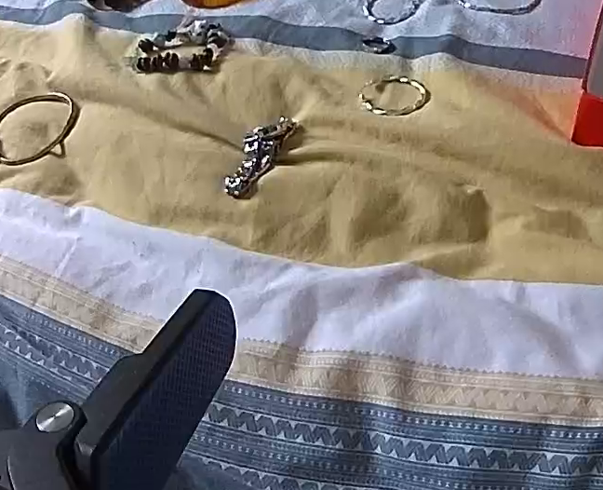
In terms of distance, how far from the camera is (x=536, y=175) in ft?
0.907

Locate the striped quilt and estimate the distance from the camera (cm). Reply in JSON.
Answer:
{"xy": [467, 269], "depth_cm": 25.5}

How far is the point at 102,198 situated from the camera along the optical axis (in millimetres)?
310

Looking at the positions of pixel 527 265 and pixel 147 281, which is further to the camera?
pixel 147 281

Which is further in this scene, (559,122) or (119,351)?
(559,122)

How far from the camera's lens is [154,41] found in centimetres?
38.5

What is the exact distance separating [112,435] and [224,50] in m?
0.341

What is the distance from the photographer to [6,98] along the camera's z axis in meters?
0.381

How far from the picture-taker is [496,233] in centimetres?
26.4

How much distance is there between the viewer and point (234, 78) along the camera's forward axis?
1.164ft

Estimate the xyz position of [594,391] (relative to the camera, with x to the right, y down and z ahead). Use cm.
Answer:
(10.8, 6.2, 19.9)

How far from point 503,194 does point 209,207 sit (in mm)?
150

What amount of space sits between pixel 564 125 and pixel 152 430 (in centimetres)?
29.1

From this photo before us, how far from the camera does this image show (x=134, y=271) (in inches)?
10.82

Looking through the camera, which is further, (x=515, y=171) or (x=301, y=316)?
(x=515, y=171)

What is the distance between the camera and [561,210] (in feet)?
0.863

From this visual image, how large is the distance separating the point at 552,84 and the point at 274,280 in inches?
8.26

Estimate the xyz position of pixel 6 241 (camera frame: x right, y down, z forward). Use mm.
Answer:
(-167, 7, 291)
